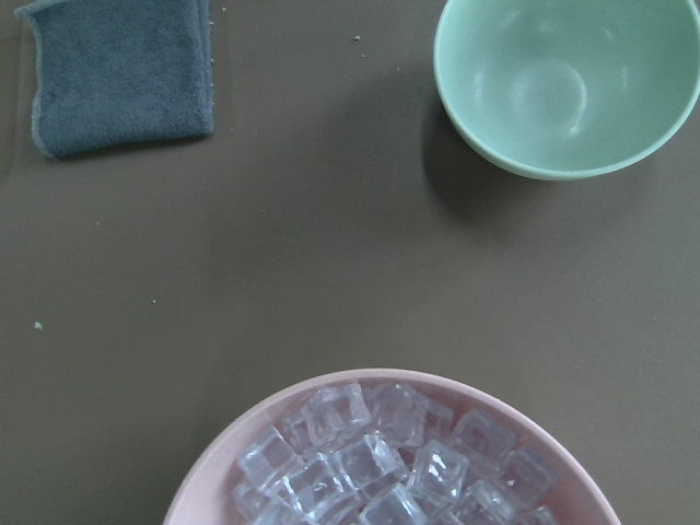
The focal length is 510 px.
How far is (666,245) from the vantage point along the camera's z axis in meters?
0.295

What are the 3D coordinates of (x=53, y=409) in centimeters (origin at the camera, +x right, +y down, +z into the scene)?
(-19.6, 9.8, 33.1)

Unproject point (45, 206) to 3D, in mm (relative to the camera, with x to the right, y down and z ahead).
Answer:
(-212, -38, 349)

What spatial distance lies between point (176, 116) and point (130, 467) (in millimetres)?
227

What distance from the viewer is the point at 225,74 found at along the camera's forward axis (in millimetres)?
344

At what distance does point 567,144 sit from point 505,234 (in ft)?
0.207

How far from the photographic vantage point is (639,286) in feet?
0.964

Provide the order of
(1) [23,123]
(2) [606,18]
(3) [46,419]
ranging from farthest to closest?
1. (1) [23,123]
2. (3) [46,419]
3. (2) [606,18]

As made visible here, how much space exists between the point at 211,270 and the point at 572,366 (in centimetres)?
22.9

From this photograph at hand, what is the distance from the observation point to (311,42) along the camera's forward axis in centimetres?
33.9

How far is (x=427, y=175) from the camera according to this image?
0.318 meters

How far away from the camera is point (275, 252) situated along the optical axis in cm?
32.5

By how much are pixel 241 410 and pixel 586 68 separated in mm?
296

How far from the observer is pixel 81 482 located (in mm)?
323

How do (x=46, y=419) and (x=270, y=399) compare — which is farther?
(x=46, y=419)

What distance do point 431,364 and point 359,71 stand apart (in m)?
0.194

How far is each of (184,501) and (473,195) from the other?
228 millimetres

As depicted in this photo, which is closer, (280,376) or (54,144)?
(280,376)

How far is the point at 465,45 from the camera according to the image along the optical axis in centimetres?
28.9

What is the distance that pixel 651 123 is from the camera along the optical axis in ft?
0.869

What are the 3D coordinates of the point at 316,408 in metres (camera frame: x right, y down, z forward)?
(-0.016, 0.069, 0.238)

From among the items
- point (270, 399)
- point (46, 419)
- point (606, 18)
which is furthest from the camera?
point (46, 419)

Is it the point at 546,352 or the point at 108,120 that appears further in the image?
the point at 108,120
